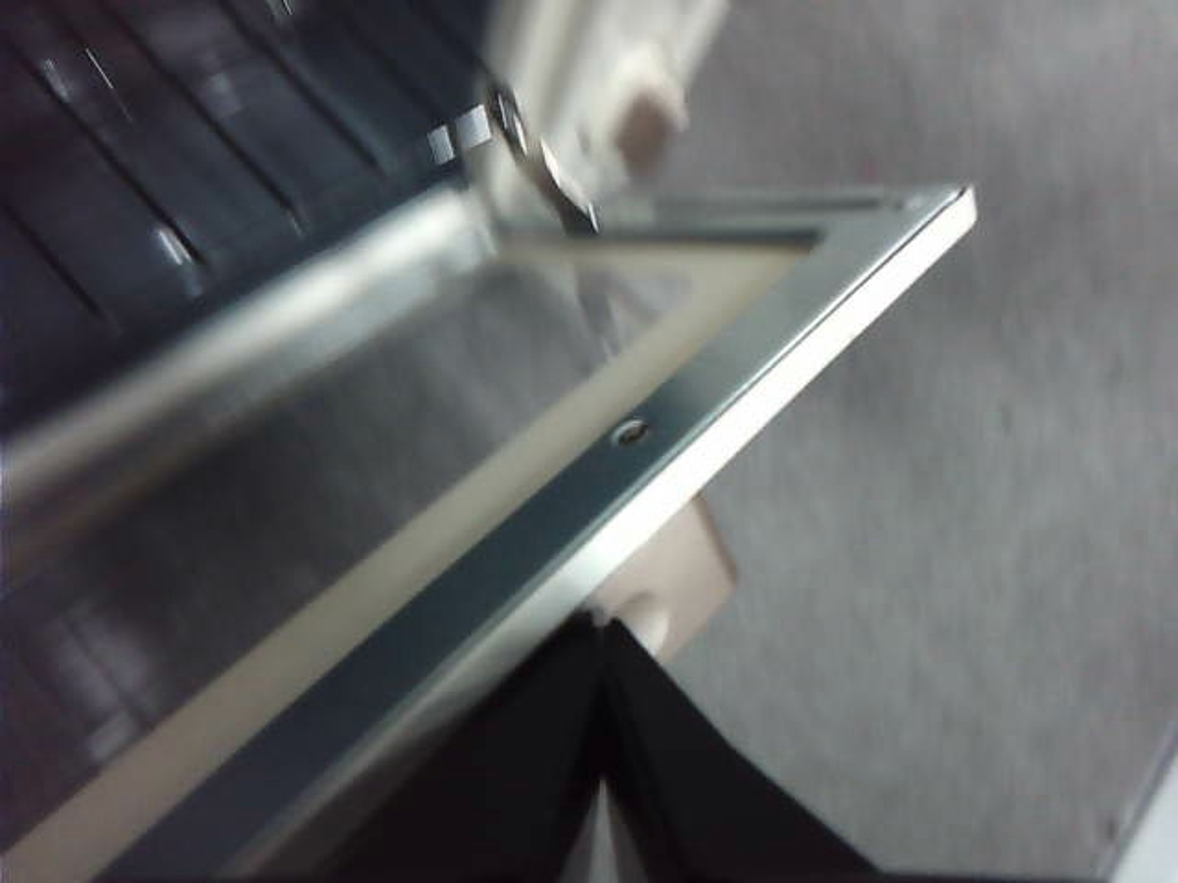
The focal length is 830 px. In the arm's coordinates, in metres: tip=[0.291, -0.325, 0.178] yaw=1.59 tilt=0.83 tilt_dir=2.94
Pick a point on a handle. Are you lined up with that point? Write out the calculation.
Handle: at (685, 578)
Spot straight below the gripper: (495, 749)
Gap right in the image ≈ 0.017 m
Gap up in the image ≈ 0.015 m
Image right, in the arm's axes = (cos(yaw), sin(yaw)) = (cos(1.59), sin(1.59)) = (-0.019, 1.000)
Image up, in the arm's axes = (-sin(yaw), cos(yaw)) = (-1.000, -0.019)
Move = gap right × image right + gap up × image up = 0.017 × (-0.019, 1.000) + 0.015 × (-1.000, -0.019) = (-0.015, 0.017) m
Target = tip + move = (0.291, -0.325) + (-0.015, 0.017) = (0.276, -0.308) m
Length of the move = √((-0.015)² + 0.017²) = 0.023 m
Lined up (within 0.02 m)? 0.023 ≥ 0.02, so no
